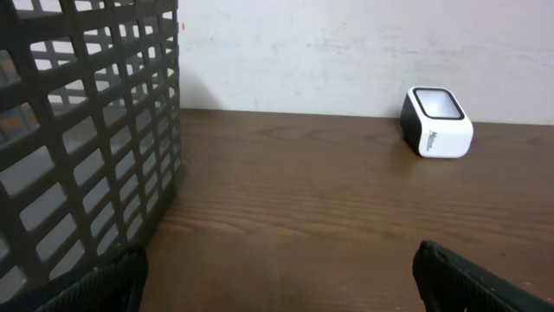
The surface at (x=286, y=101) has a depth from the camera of 60.2 cm.
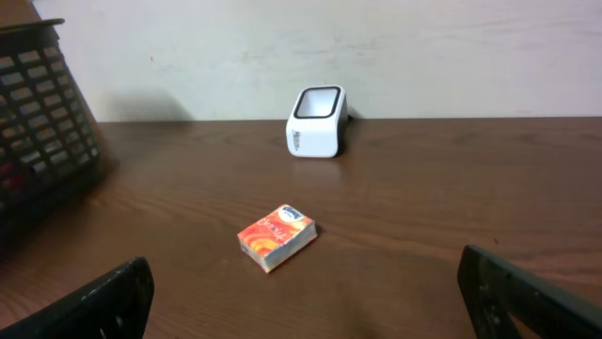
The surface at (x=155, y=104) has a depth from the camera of 83.2 cm.
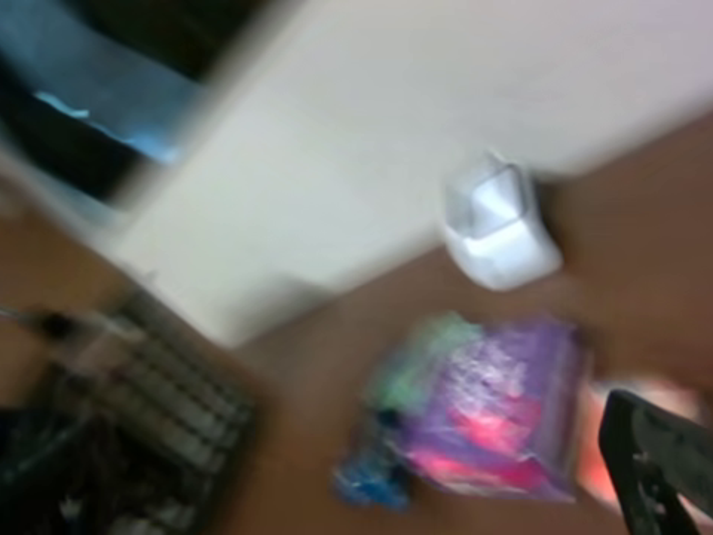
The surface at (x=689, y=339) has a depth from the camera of 33.7 cm.
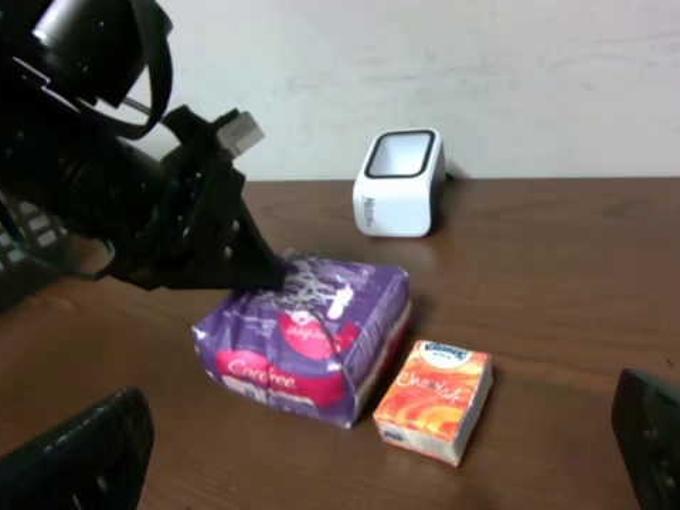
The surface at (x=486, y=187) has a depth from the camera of 57.5 cm.
